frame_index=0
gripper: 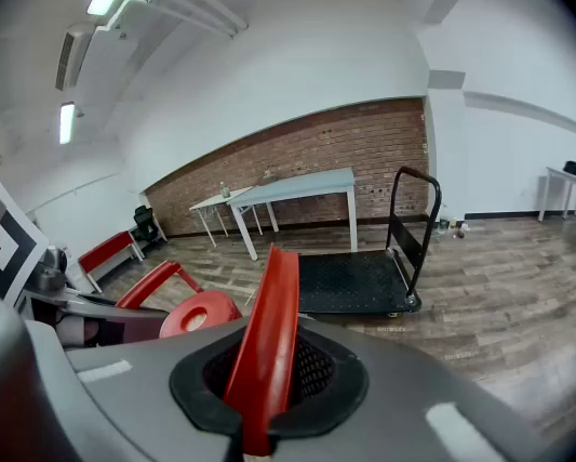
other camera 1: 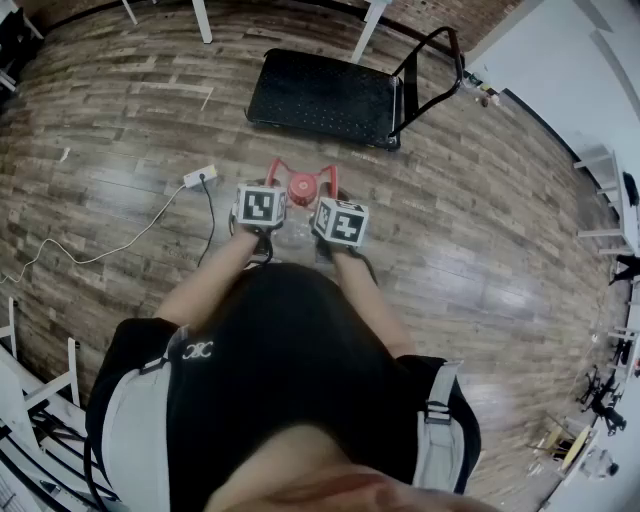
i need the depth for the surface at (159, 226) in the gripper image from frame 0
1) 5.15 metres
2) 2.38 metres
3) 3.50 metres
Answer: 3
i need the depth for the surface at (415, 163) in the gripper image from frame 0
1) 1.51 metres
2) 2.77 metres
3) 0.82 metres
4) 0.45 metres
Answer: 1
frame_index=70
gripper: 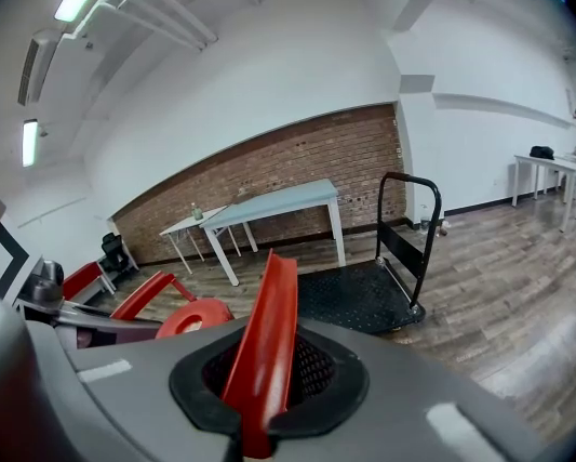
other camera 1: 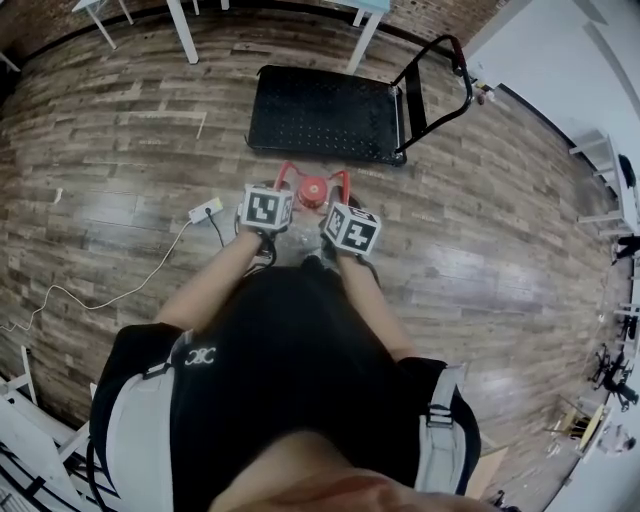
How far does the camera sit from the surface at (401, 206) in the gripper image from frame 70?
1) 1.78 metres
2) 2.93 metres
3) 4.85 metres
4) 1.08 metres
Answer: 1
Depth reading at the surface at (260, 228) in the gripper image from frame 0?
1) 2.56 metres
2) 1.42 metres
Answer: 1
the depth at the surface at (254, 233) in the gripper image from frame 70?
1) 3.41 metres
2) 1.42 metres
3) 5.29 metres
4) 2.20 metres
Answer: 4
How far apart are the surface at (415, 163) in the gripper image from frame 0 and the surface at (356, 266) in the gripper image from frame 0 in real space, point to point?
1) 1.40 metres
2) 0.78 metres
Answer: 1
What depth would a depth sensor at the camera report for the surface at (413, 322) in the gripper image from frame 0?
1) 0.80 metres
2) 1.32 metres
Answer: 1
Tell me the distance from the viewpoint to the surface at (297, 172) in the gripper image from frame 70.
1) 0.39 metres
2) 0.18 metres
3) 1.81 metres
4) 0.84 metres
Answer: 3
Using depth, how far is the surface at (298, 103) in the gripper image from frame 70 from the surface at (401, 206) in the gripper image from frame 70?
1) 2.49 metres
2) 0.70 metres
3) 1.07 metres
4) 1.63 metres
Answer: 4
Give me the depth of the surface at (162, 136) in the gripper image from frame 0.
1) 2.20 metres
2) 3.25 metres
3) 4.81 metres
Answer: 1
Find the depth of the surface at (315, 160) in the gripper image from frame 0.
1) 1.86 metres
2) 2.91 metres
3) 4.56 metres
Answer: 1
